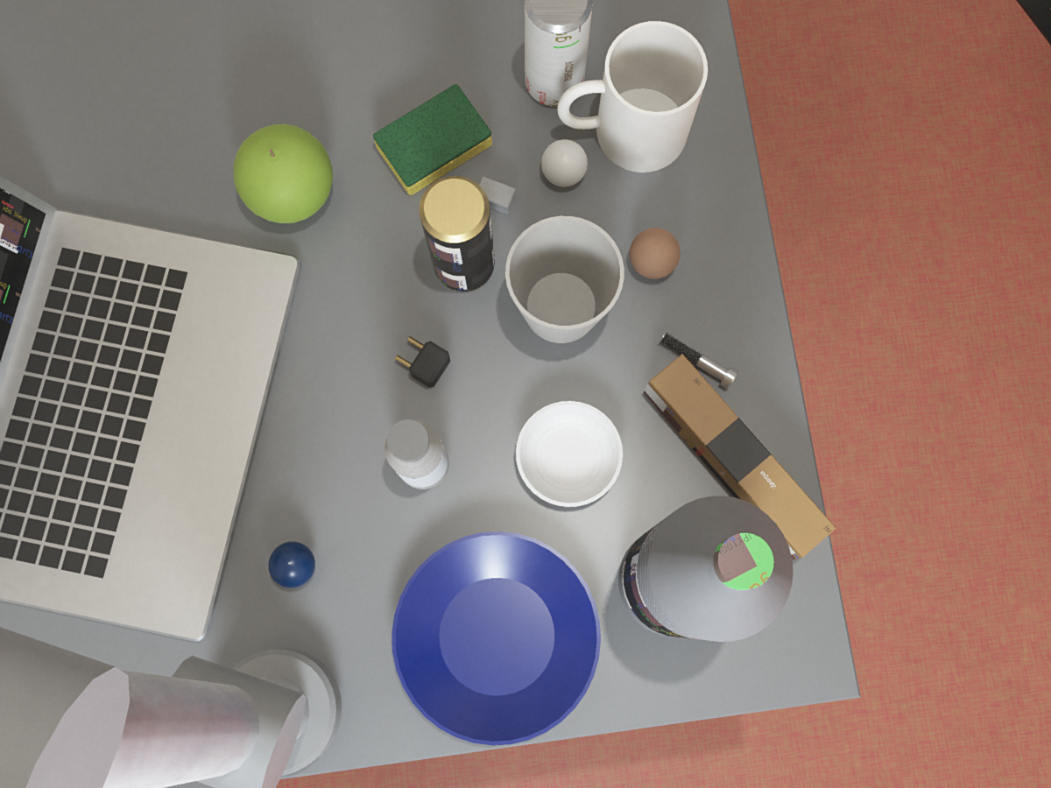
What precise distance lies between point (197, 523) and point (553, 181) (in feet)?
1.35

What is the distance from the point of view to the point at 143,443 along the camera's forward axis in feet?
3.00

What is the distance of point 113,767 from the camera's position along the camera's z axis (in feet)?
1.42

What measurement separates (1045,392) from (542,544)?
1064 millimetres

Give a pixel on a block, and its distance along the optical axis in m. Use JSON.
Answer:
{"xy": [498, 194], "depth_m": 0.950}

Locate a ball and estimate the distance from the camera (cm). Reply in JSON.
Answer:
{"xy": [654, 253], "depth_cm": 91.4}

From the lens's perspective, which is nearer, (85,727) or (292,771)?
(85,727)

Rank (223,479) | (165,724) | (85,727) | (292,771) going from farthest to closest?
(223,479) → (292,771) → (165,724) → (85,727)

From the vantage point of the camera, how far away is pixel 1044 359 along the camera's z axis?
5.372 ft

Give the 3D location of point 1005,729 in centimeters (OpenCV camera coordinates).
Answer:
(66.6, 46.5, 153.1)

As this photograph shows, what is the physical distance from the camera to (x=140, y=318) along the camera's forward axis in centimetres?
93.3

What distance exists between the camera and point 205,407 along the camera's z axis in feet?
3.01

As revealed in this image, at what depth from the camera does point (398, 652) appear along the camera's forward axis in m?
0.87

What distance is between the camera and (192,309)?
3.070ft

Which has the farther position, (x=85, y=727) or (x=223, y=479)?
(x=223, y=479)

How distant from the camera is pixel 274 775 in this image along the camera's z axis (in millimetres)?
713

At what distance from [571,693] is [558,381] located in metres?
0.26

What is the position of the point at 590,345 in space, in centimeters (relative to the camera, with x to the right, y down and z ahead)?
(5.6, -4.1, 94.1)

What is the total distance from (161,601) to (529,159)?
48.4 centimetres
